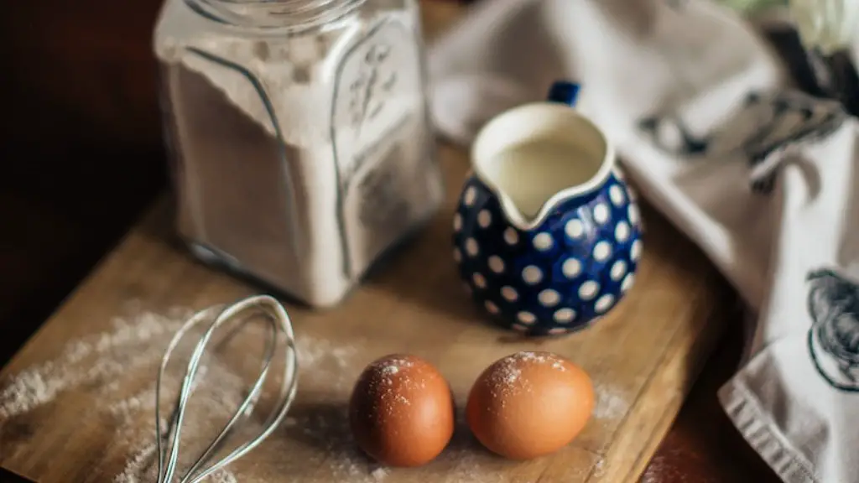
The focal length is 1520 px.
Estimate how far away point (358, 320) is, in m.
0.741
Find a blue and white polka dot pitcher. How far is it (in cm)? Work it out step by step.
Location: (546, 219)
Opposite edges: (551, 87), (551, 333)
Apparent span = 333 - 87 = 246 px
True span ≈ 11.3 cm
Depth = focal length · true span / apparent span = 1520 · 11.3 / 246 = 69.8 cm
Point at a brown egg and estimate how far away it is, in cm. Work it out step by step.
Location: (529, 405)
Opposite edges: (467, 421), (593, 386)
Apparent span = √((593 - 467)² + (421 - 386)²) = 131 px
True span ≈ 5.6 cm
Depth = focal length · true span / apparent span = 1520 · 5.6 / 131 = 65.0 cm
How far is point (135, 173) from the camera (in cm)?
85.7
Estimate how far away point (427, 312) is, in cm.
74.3
